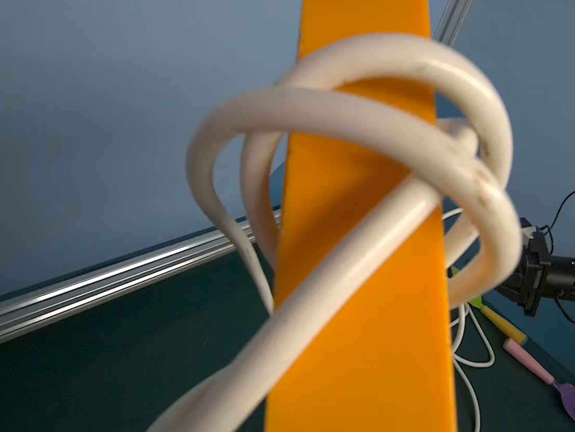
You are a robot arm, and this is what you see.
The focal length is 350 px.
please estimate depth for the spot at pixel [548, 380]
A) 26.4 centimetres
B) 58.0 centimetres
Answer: B
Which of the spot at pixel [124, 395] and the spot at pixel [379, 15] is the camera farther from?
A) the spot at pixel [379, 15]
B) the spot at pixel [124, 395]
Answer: B
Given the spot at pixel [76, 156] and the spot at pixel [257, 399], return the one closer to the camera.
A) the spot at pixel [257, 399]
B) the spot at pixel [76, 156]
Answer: A
